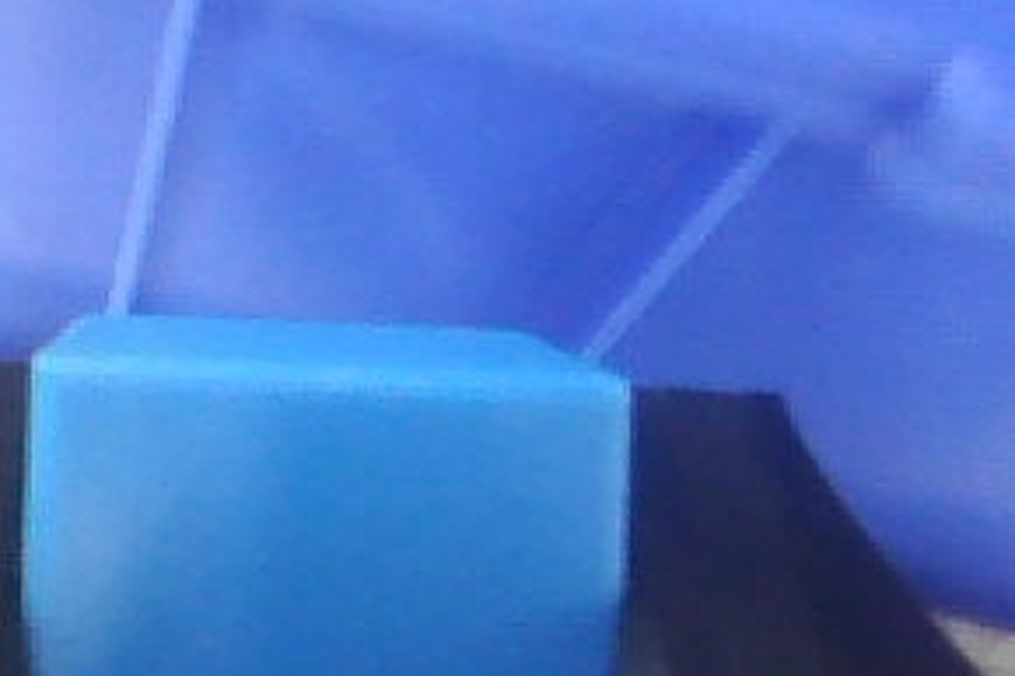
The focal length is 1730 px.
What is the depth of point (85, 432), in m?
0.096
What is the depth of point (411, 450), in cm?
9.7
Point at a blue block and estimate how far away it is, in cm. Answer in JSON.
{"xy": [327, 548], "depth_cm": 9.8}
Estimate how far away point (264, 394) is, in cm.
9.6
